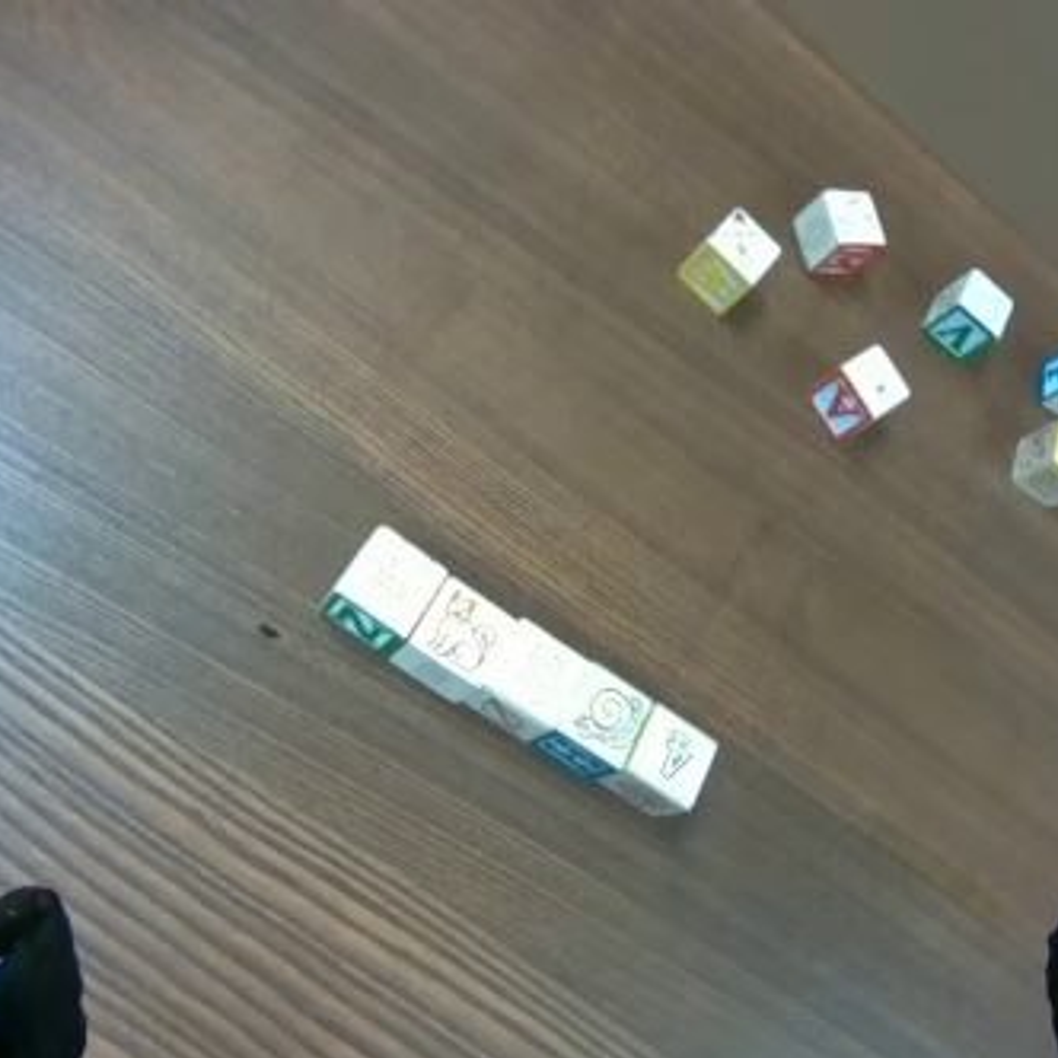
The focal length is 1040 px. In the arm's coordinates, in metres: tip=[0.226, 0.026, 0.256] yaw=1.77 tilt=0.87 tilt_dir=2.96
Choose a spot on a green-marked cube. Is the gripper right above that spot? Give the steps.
Green-marked cube: at (380, 594)
Spot straight below the gripper: (237, 928)
Gap right in the image ≈ 0.032 m
Gap up in the image ≈ 0.107 m
Image right, in the arm's axes = (cos(yaw), sin(yaw)) = (cos(1.77), sin(1.77)) = (-0.198, 0.980)
Image up, in the arm's axes = (-sin(yaw), cos(yaw)) = (-0.980, -0.198)
Move = gap right × image right + gap up × image up = 0.032 × (-0.198, 0.980) + 0.107 × (-0.980, -0.198) = (-0.111, 0.010) m
New position = tip + move = (0.226, 0.026) + (-0.111, 0.010) = (0.115, 0.036) m
Distance to move = √((-0.111)² + 0.010²) = 0.111 m
Lined up (within 0.02 m)? 0.111 ≥ 0.02, so no
